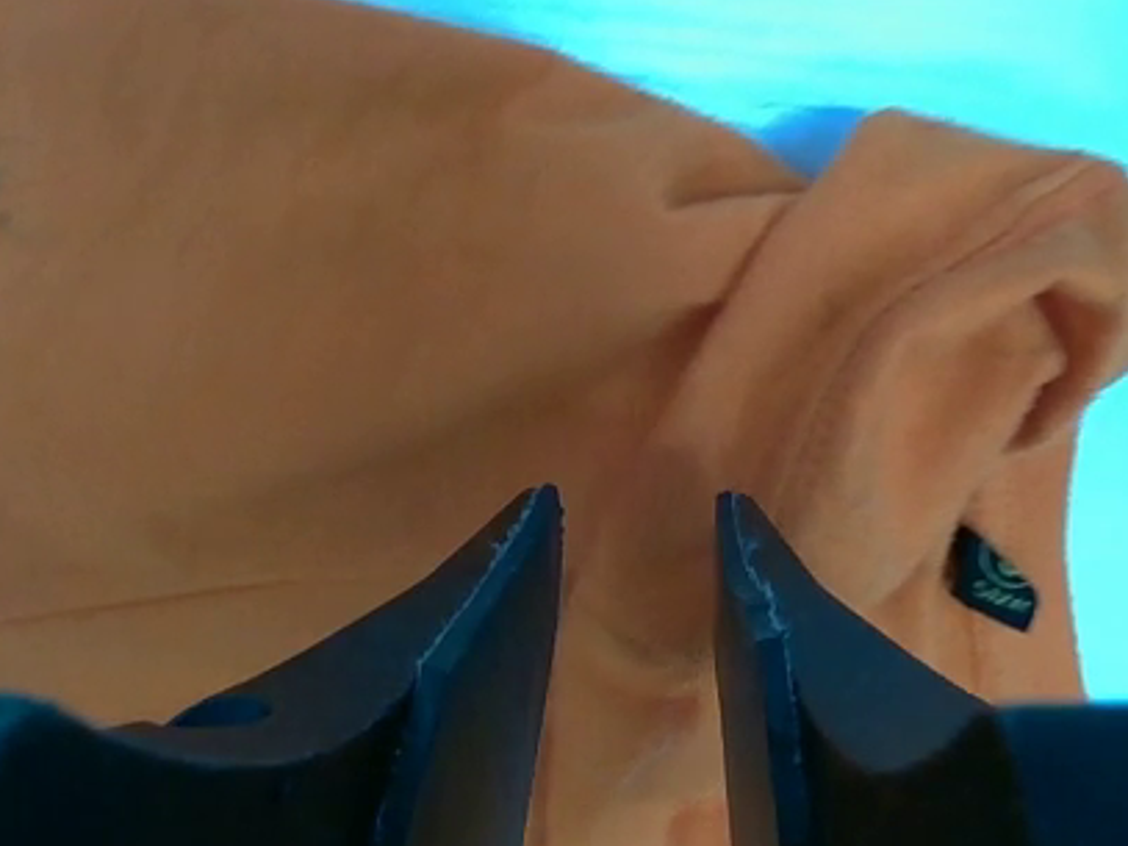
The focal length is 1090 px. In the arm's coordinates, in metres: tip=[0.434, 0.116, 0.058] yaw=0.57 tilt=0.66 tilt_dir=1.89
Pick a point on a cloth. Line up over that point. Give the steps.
Cloth: at (214, 284)
Spot straight below the gripper: (615, 473)
Error right in the picture ≈ -0.060 m
Error up in the picture ≈ 0.029 m
Picture right, in the arm's axes = (cos(yaw), sin(yaw)) = (cos(0.57), sin(0.57)) = (0.842, 0.540)
Picture up, in the arm's axes = (-sin(yaw), cos(yaw)) = (-0.540, 0.842)
Move = error right · picture right + error up · picture up = -0.060 · (0.842, 0.540) + 0.029 · (-0.540, 0.842) = (-0.066, -0.008) m
New position = tip + move = (0.434, 0.116) + (-0.066, -0.008) = (0.368, 0.108) m
Length of the move = √((-0.066)² + (-0.008)²) = 0.066 m
Lined up before moving (within 0.02 m)? 0.066 ≥ 0.02, so no
